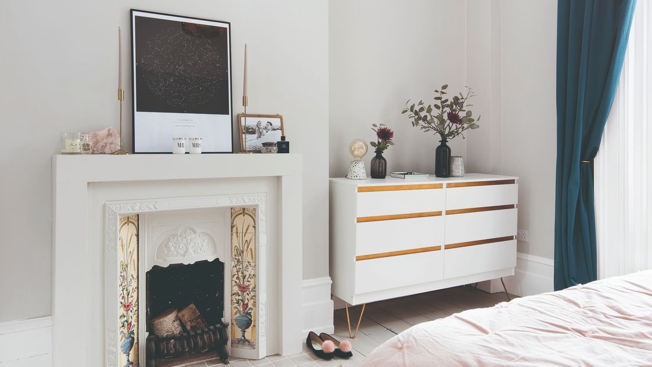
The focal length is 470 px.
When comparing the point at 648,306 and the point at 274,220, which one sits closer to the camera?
the point at 648,306

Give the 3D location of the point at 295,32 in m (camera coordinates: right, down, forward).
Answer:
(-0.18, -0.89, 2.77)

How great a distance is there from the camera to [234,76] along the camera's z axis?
261 centimetres

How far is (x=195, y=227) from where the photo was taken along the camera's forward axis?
8.21 feet

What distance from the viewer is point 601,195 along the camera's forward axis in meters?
3.01

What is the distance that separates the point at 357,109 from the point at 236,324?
5.53 feet

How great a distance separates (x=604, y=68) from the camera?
9.39ft

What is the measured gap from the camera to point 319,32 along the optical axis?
2.85 metres

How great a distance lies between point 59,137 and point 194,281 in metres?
1.01

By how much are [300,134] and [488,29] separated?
6.15 feet

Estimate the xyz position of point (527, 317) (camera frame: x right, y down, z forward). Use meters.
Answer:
(0.63, 0.42, 1.48)

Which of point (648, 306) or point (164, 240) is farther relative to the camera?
point (164, 240)

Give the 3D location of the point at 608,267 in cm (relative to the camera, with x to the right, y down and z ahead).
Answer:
(176, 52, 298)

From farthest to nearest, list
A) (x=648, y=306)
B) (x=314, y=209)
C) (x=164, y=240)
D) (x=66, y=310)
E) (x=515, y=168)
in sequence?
(x=515, y=168)
(x=314, y=209)
(x=164, y=240)
(x=66, y=310)
(x=648, y=306)

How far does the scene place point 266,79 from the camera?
2.70 m

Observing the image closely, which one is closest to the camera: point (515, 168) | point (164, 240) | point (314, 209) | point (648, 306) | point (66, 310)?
point (648, 306)

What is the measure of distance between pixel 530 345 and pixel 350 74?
95.2 inches

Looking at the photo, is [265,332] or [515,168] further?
[515,168]

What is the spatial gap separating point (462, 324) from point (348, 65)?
2288 millimetres

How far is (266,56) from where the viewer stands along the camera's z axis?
2691mm

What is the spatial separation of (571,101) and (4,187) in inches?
126

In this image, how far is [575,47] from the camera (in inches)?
118

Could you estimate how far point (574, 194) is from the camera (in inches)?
119
